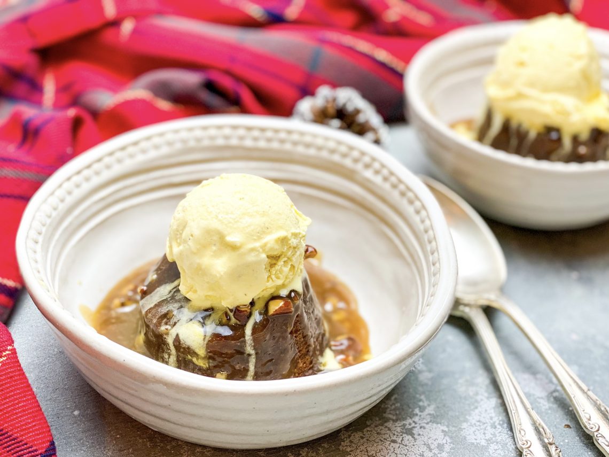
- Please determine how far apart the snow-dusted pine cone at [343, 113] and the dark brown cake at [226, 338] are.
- 17.2cm
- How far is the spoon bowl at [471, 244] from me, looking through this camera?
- 42.0cm
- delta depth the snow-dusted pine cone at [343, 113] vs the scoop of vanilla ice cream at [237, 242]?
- 14.7cm
